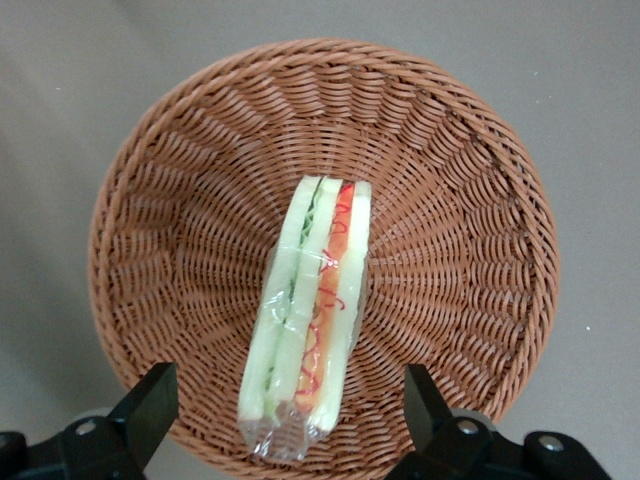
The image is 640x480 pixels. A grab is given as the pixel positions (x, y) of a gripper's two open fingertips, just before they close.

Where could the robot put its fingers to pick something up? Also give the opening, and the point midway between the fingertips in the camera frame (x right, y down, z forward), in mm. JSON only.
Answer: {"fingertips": [[239, 300], [377, 317]], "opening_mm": 74, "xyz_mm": [-8, 34, 206]}

